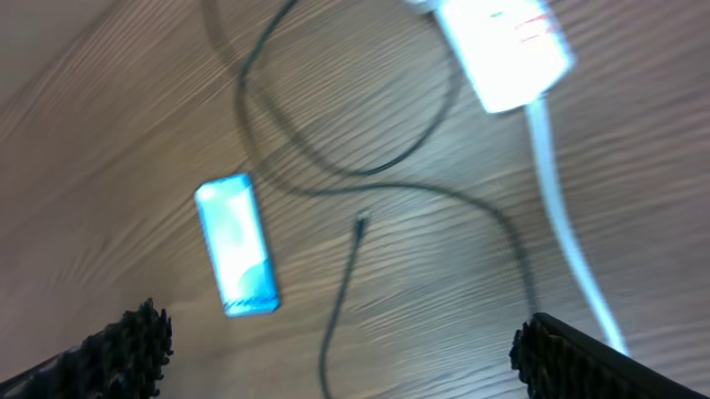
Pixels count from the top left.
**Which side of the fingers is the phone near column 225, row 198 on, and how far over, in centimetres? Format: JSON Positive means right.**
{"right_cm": -14.6}

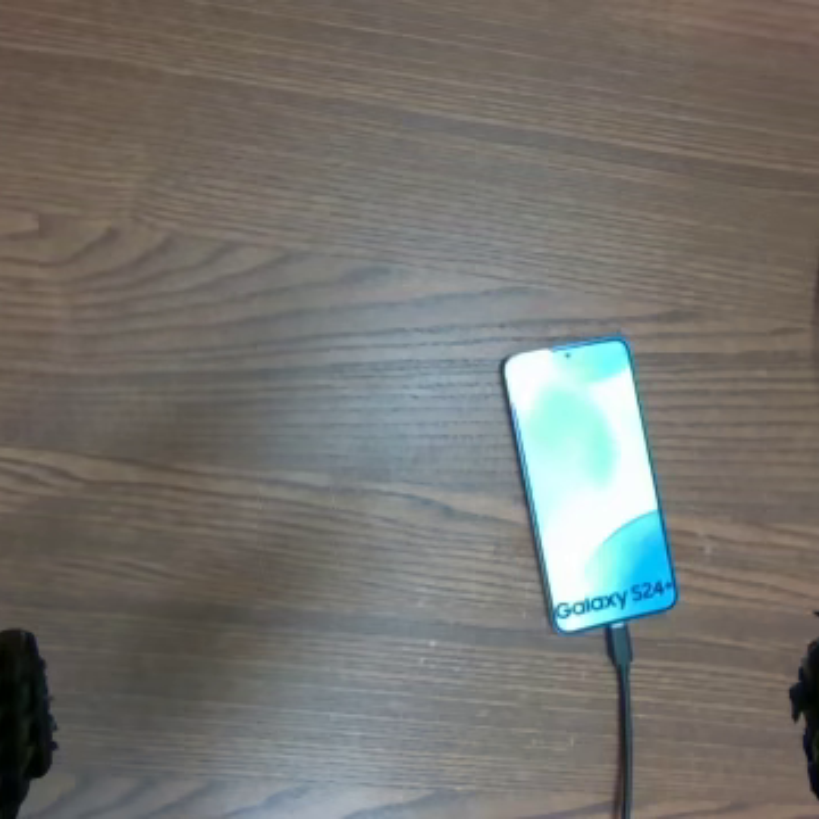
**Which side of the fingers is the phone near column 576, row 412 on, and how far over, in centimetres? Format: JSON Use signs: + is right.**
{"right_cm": 9.6}

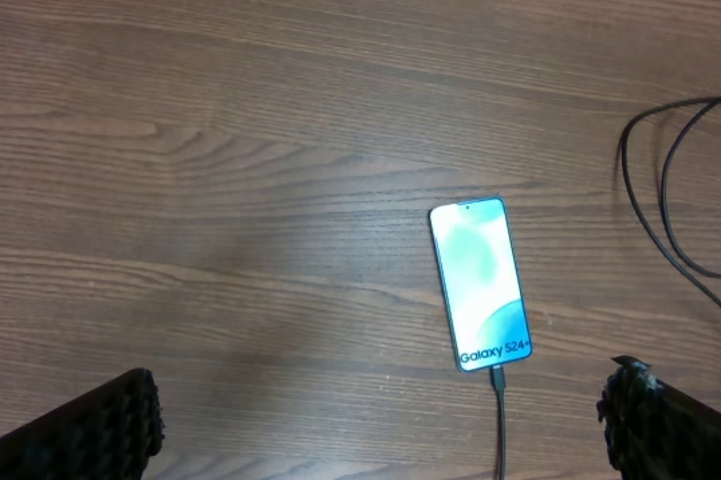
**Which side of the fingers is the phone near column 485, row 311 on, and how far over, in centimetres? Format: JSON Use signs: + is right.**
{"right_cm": 11.0}

